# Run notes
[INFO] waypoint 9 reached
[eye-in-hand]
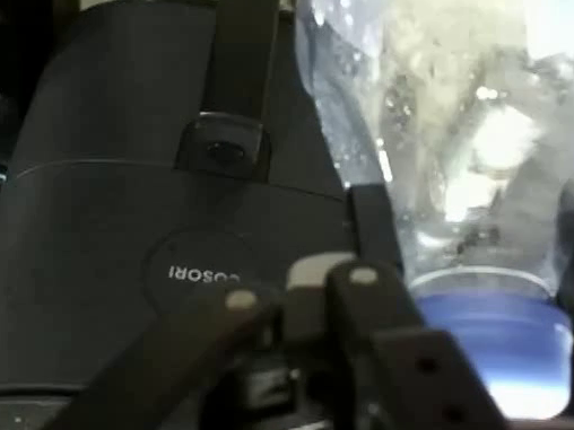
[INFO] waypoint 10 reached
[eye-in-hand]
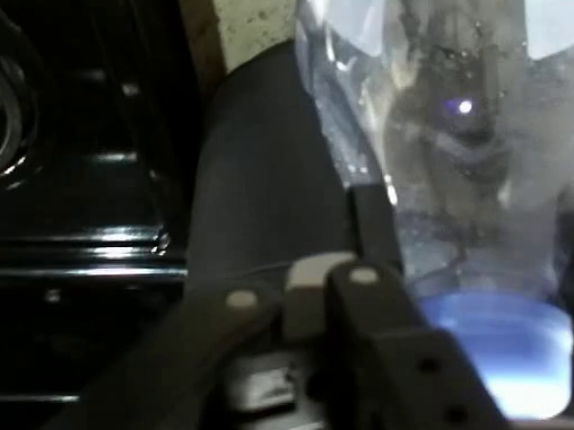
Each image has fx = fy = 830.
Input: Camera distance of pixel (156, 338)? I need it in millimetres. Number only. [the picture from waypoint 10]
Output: 113
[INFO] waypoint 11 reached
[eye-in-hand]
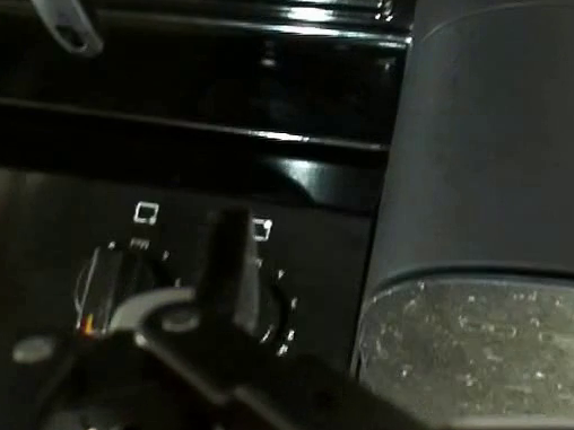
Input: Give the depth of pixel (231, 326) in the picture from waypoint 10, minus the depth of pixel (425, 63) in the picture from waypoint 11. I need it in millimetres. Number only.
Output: -282
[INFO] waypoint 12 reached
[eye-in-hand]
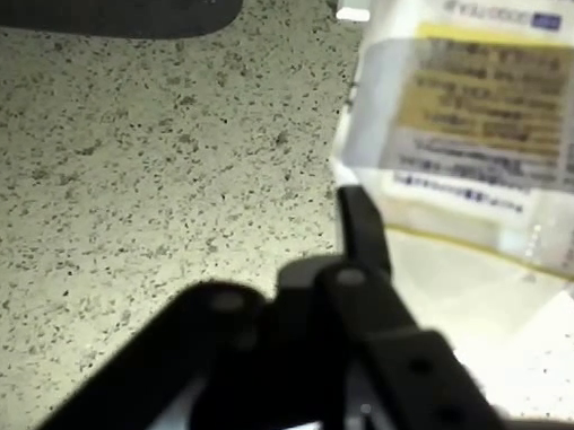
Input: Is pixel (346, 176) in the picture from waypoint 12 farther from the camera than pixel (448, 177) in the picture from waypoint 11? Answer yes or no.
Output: No.
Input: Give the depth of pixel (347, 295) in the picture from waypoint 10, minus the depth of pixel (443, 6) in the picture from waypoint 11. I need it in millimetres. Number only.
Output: -281
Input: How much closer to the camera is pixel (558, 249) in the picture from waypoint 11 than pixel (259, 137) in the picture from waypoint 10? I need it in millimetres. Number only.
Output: 109
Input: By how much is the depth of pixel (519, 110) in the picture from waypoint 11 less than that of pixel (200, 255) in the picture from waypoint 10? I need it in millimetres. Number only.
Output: 57
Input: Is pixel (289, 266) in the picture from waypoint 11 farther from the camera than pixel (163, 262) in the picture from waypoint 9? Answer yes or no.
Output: Yes.
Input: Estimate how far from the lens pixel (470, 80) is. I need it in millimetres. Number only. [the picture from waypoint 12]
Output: 147
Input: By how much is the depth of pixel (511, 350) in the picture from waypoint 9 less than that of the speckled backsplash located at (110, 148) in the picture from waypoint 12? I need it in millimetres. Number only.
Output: 407
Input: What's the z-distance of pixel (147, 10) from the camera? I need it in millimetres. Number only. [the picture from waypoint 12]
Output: 474
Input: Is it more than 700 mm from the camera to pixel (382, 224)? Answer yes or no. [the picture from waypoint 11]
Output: No.
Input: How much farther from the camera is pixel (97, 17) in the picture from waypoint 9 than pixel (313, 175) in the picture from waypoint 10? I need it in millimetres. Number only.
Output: 157
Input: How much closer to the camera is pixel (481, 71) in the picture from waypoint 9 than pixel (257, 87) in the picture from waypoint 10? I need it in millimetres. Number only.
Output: 296
